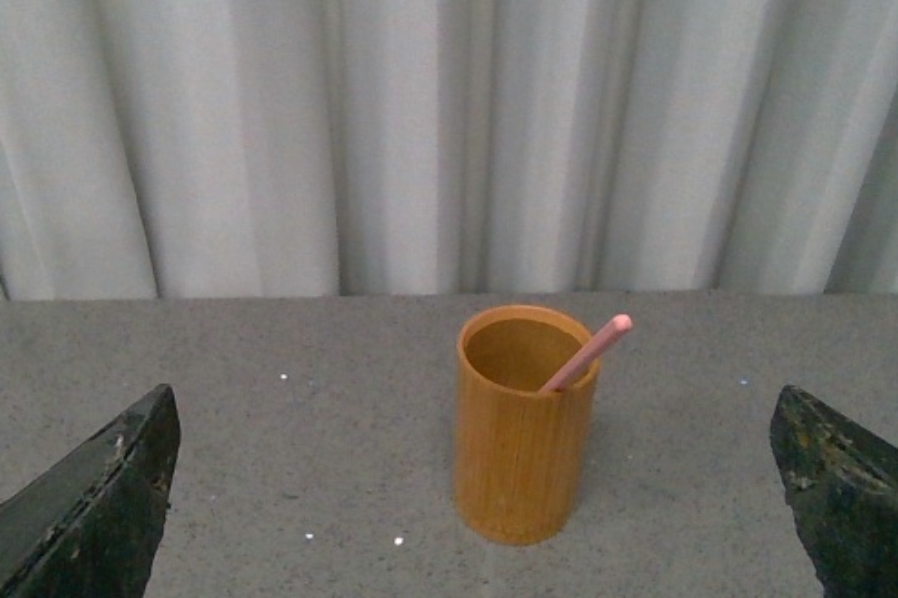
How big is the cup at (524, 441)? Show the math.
Physical size: about 14.7 cm
Edge pixels: (521, 544), (530, 306)
Size in the image = sqrt((530 - 521)^2 + (544 - 306)^2) = 238 px
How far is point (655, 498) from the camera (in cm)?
47.9
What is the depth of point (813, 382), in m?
0.577
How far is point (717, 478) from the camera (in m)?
0.494
